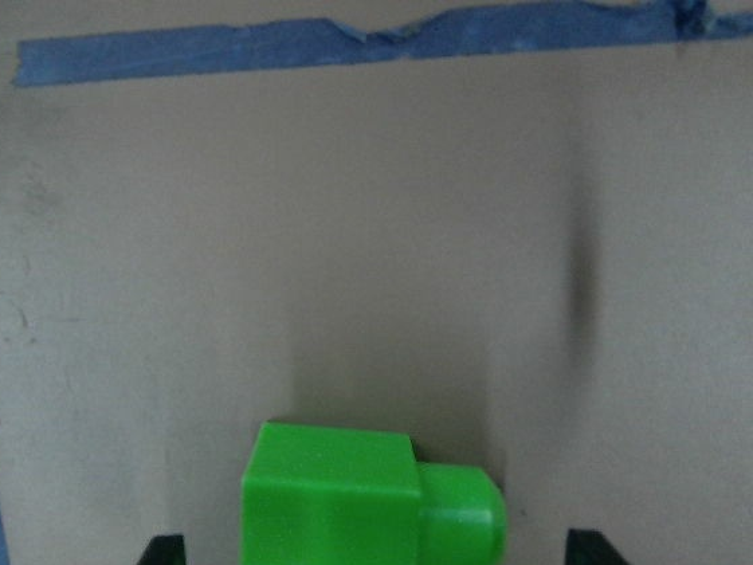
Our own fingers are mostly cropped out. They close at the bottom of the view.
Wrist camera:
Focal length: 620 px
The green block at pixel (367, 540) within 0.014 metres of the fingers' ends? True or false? False
